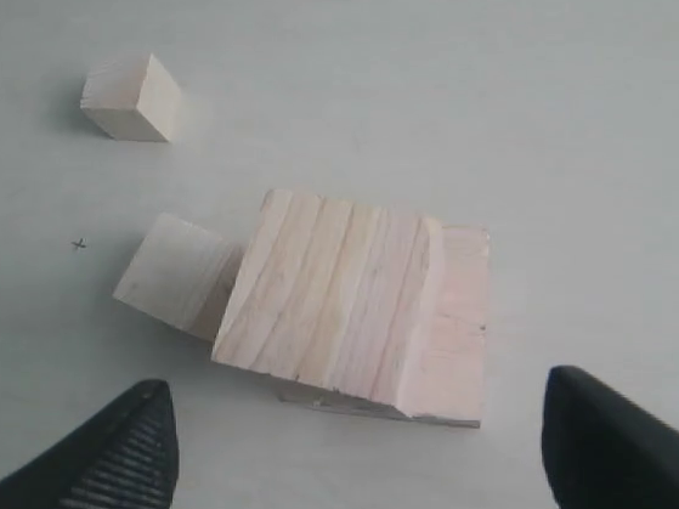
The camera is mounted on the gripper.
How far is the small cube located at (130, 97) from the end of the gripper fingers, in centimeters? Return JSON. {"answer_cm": 29.3}
